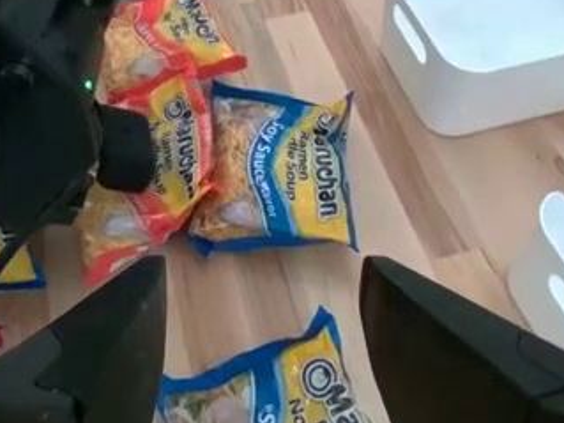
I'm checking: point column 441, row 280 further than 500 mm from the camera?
no
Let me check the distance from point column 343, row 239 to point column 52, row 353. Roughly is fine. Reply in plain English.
The distance of point column 343, row 239 from point column 52, row 353 is about 322 mm.
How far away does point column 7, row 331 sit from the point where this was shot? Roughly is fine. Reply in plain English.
Looking through the camera, point column 7, row 331 is about 374 mm away.
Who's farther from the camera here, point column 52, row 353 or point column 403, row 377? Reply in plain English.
Between point column 403, row 377 and point column 52, row 353, the one that lies farther from the camera is point column 403, row 377.
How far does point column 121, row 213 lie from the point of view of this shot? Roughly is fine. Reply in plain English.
The depth at point column 121, row 213 is 384 mm.
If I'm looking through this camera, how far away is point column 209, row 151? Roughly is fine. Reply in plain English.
Seen from the camera, point column 209, row 151 lies at a depth of 396 mm.
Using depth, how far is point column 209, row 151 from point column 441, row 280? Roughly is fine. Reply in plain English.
The direct distance between point column 209, row 151 and point column 441, row 280 works out to 181 mm.
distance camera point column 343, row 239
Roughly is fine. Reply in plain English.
Point column 343, row 239 sits 381 mm from the camera.
